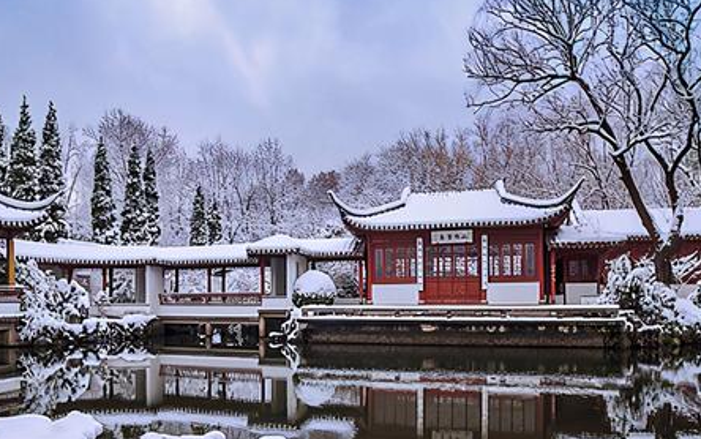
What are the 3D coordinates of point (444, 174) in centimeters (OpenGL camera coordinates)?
(520, 248, -3685)

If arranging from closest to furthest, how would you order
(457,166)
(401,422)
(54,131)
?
(401,422) → (54,131) → (457,166)

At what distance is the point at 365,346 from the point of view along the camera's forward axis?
57.7ft

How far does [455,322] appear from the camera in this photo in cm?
1707

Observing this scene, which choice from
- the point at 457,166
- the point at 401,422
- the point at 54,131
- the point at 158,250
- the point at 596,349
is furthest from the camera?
the point at 457,166

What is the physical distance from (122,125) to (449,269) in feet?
85.8

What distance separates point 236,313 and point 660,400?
14.8m

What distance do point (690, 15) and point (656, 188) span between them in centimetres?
1655

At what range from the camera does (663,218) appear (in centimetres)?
2184

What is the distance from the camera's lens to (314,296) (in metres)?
19.2

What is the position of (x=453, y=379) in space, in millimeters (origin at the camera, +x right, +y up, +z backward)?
(1783, -2785, -11246)

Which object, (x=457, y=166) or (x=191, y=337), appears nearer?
(x=191, y=337)

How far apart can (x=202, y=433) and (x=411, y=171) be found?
32.2m

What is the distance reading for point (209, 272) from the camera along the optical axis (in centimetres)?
2458

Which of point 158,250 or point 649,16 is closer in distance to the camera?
point 649,16

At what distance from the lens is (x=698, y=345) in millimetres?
17177

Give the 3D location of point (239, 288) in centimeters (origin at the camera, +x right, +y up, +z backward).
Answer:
(-563, -347, -3225)

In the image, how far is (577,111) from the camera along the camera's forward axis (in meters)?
19.9

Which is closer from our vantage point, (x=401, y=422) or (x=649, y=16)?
(x=401, y=422)

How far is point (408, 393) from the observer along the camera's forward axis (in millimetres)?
9728

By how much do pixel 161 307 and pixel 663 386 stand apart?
1650 centimetres

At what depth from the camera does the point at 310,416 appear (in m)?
8.06

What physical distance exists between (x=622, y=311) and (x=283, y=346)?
8.91m
